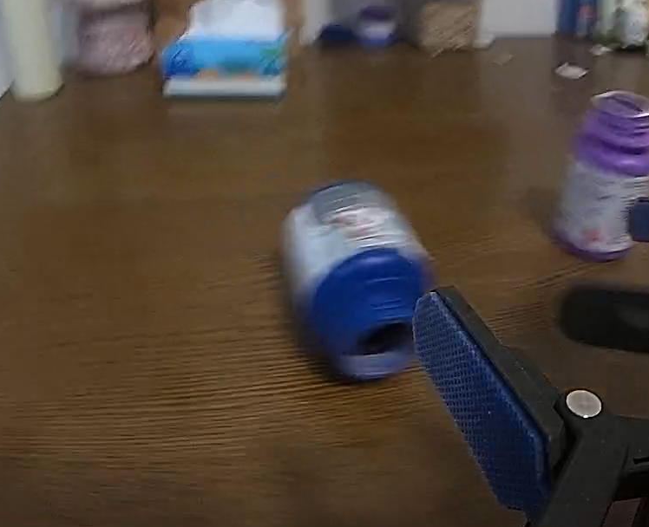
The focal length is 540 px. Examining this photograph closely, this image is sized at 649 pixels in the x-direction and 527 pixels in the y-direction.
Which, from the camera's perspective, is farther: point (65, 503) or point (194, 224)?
point (194, 224)

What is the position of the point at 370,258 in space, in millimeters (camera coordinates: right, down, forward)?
(20, -2, 237)

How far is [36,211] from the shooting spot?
35.8 centimetres

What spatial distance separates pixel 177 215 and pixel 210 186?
4.4cm

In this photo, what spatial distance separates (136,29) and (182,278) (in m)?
0.47

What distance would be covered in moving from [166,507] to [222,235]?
0.20 metres

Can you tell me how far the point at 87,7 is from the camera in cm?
56.3

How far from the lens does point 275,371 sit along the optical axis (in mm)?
262

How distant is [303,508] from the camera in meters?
0.20

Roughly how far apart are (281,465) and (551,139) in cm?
40.7

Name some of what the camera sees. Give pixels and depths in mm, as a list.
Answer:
- blue-capped bottle (351, 276): 234 mm
- brown table (156, 493): 202 mm
- purple bottle (605, 177): 301 mm

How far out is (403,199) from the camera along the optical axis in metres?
0.40

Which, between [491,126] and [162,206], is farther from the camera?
[491,126]

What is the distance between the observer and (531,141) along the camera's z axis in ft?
1.59

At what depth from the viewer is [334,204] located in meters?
0.27

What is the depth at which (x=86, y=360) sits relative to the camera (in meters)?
0.25

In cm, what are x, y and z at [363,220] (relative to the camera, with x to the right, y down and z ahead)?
(1.9, -2.0, 25.8)

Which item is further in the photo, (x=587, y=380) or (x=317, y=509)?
(x=587, y=380)
